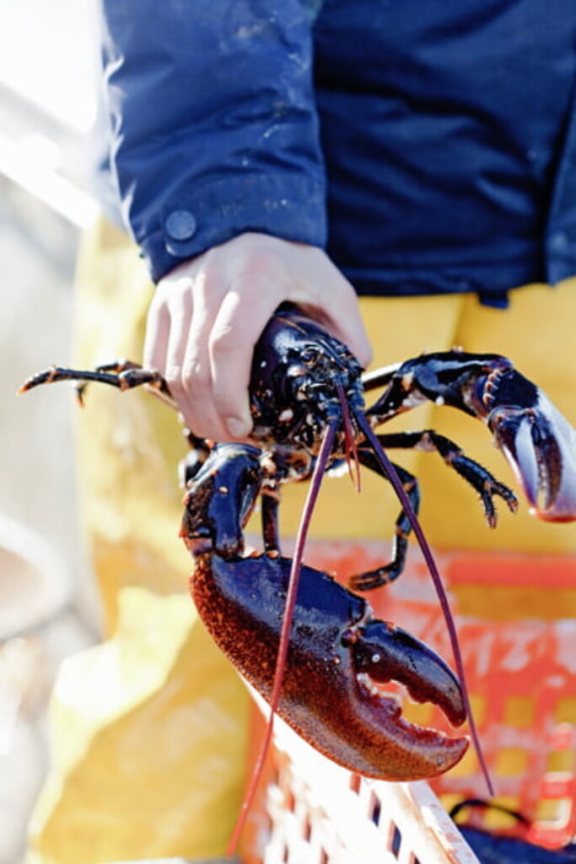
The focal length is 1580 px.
(1) Of the two, the point at column 502, row 323 and the jacket cuff seen at column 234, row 217, which one is farther back?
Solution: The point at column 502, row 323
(2) Kindly provide the distance between the point at column 144, row 634 and the jacket cuff seen at column 234, row 217. In centimetres, please.
Solution: Approximately 35.3 cm
(3) Camera-to-point at column 526, row 685 range (centimetres)?
Solution: Approximately 111.7 cm
